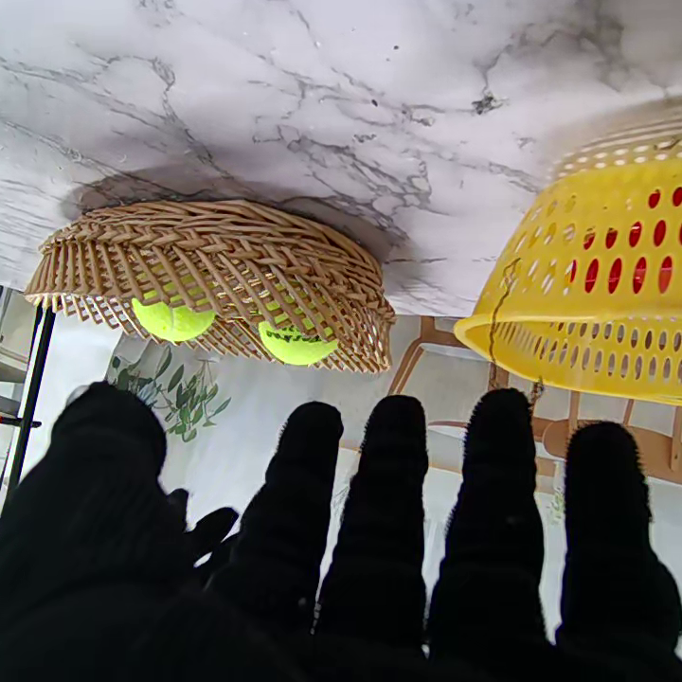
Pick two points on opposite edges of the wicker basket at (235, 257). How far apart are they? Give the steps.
Physical size: about 23.6 cm
Edge pixels: (49, 238), (392, 310)
Size in pixels = sqrt((392 - 49)^2 + (310 - 238)^2) = 350 px
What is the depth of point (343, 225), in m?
0.313
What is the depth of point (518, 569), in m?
0.107
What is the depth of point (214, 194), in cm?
30.2
